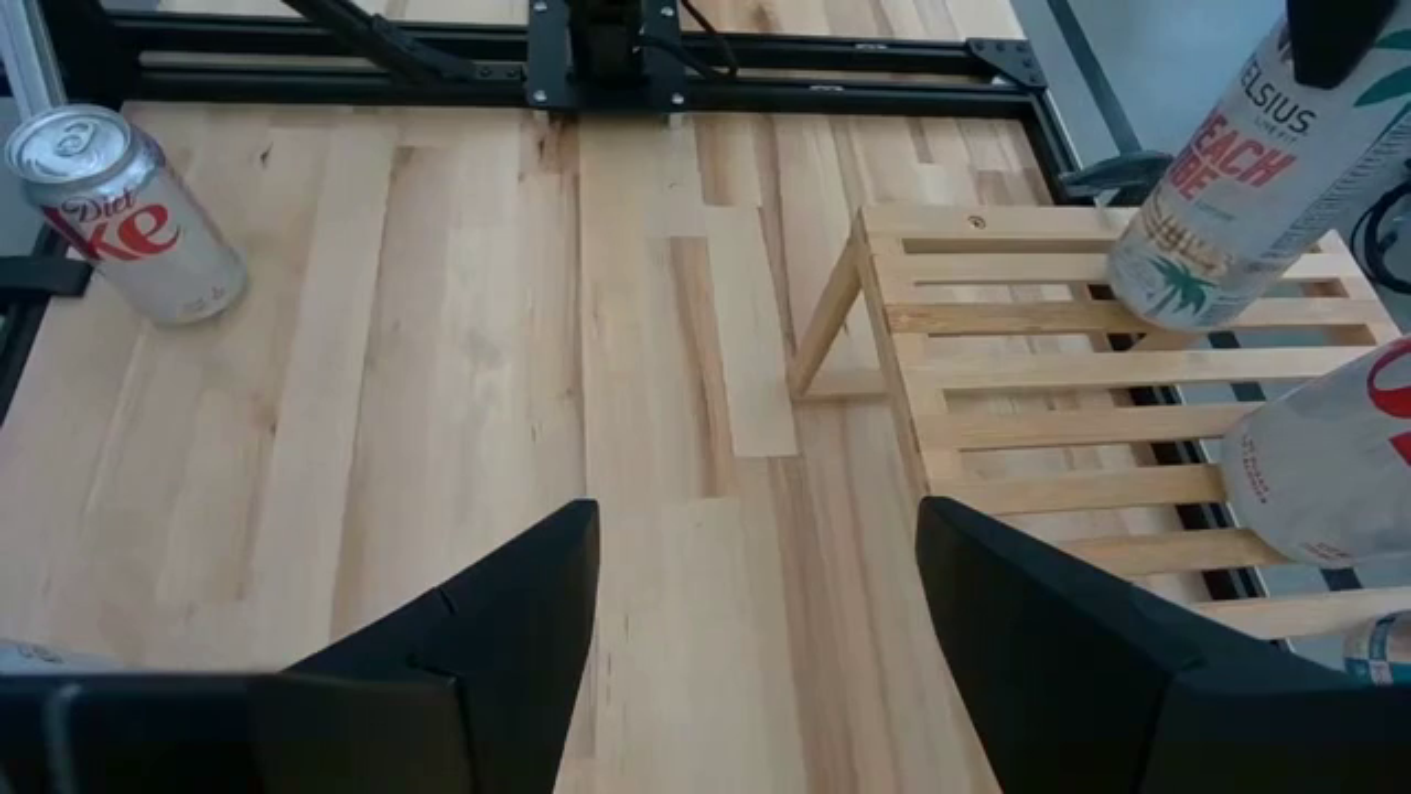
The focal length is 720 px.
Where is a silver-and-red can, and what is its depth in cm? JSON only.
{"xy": [104, 188], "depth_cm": 35.8}
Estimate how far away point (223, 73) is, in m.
0.53
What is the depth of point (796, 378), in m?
0.46
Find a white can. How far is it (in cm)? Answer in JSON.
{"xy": [1295, 144], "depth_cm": 22.9}
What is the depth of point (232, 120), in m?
0.53
